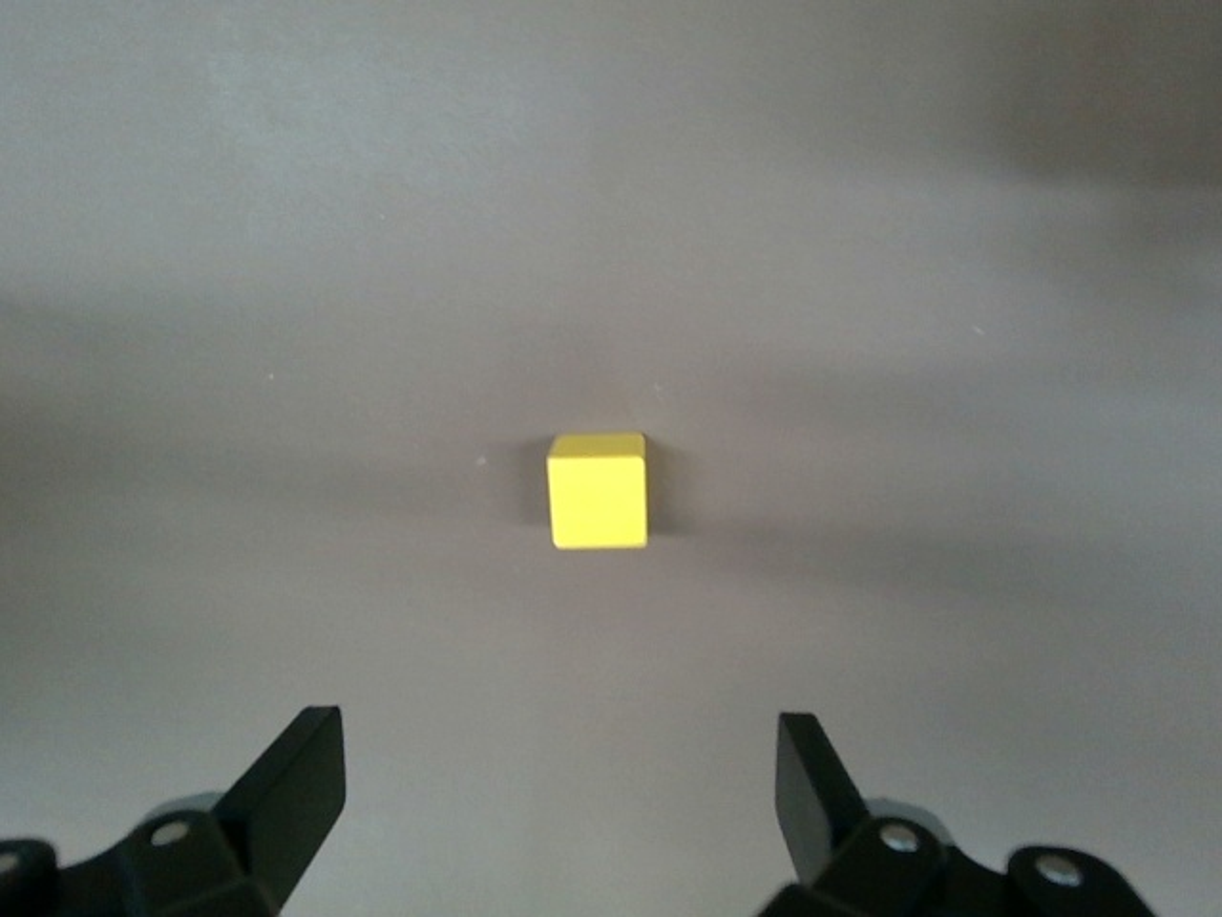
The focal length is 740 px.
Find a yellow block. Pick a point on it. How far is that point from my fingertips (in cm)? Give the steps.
Where the fingertips would meet: pixel (567, 730), depth ≈ 16.4 cm
Yellow block: pixel (596, 469), depth ≈ 38.2 cm
Ahead = object depth − fingertip depth = 38.2 − 16.4 = 21.8 cm
Right of the fingertips ≈ 0.1 cm
Down from the fingertips ≈ -5.6 cm
Distance = √(ahead² + right² + down²) = √(21.8² + 0.1² + (-5.6)²) = 22.5 cm
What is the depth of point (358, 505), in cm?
45.0
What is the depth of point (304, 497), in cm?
45.0
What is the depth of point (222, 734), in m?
0.510
